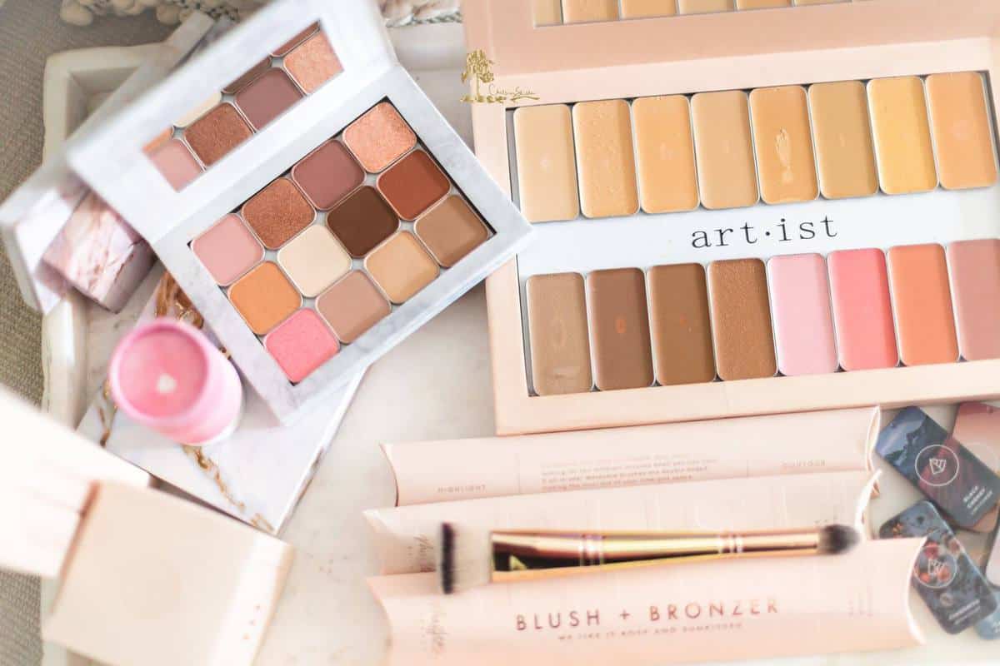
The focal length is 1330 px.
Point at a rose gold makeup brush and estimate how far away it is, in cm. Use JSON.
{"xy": [609, 552], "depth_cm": 50.9}
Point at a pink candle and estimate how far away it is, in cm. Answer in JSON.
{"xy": [176, 382], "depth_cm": 51.3}
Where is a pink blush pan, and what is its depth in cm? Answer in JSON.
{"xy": [802, 315], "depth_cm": 55.5}
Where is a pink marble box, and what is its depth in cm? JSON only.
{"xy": [100, 254], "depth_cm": 53.9}
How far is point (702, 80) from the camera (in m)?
0.560
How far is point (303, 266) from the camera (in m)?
0.554
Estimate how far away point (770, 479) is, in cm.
52.7
